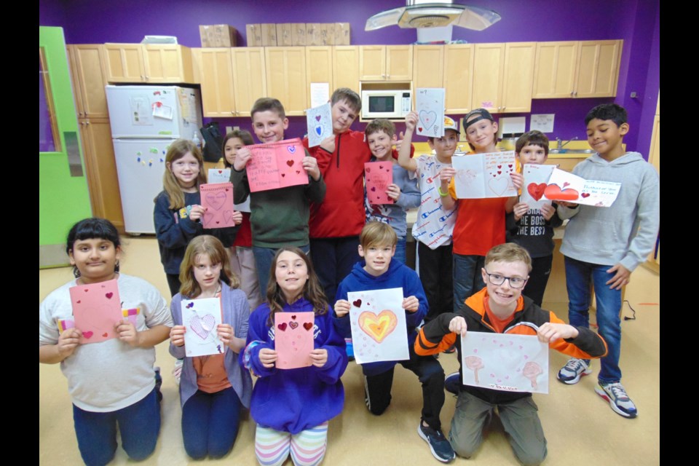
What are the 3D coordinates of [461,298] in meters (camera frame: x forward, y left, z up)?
(2.25, -0.62, -0.36)

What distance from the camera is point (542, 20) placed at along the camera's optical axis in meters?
5.00

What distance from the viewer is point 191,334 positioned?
163 cm

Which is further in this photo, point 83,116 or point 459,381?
point 83,116

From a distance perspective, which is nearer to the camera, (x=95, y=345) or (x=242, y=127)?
(x=95, y=345)

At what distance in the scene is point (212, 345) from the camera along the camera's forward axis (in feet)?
5.39

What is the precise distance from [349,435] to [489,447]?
618 mm

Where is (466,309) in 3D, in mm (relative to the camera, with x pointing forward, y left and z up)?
(1703, -489, -322)

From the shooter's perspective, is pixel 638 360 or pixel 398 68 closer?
pixel 638 360

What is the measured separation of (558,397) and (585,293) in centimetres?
56

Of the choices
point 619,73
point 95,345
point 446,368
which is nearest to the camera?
point 95,345

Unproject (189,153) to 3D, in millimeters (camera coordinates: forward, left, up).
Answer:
(2197, 863, 431)

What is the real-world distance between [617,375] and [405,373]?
3.49 ft

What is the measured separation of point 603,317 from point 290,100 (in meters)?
4.19

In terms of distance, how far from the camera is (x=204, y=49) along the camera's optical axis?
4895mm

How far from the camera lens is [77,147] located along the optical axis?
13.3 ft

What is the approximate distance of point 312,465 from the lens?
1.66m

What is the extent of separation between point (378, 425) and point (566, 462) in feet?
2.63

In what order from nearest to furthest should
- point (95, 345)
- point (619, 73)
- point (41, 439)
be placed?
point (95, 345) < point (41, 439) < point (619, 73)

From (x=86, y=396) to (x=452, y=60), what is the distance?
4.80 metres

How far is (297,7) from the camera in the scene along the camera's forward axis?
199 inches

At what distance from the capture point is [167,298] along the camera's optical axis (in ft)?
10.8

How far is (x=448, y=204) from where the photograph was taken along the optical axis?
223 centimetres
